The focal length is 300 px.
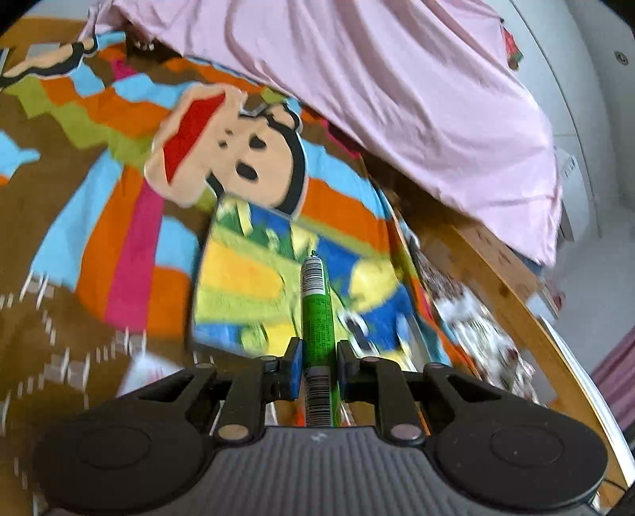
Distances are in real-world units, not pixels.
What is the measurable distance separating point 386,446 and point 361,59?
772 millimetres

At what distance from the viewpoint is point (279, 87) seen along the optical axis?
55.0cm

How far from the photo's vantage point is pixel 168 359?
0.23m

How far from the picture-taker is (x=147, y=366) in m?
0.21

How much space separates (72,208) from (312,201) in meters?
0.41

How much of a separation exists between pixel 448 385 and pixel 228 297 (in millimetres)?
288

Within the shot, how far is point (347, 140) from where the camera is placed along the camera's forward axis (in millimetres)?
648

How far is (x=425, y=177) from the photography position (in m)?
0.70

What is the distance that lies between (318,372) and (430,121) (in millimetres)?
696

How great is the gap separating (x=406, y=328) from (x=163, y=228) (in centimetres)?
39.9

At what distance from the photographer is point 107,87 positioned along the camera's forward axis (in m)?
0.31

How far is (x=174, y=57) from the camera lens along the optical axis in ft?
1.58

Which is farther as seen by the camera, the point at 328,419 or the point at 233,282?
the point at 233,282

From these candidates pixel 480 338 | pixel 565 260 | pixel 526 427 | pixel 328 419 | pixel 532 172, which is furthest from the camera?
pixel 565 260

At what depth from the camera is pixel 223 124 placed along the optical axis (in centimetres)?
43.6

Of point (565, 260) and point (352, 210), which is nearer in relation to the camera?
point (352, 210)

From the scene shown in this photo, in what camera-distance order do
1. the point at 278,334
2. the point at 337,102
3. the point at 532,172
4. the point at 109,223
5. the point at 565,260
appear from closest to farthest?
the point at 109,223
the point at 278,334
the point at 337,102
the point at 532,172
the point at 565,260

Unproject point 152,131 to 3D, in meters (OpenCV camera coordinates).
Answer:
(-0.243, -0.208, 0.339)

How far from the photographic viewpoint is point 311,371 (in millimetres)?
134

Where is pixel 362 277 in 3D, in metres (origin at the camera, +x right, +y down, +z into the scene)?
(0.077, 0.004, 0.528)

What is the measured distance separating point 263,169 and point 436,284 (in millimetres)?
455

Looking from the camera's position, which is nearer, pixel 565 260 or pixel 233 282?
pixel 233 282

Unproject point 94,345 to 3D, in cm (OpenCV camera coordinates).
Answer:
(-17.2, 5.4, 17.1)
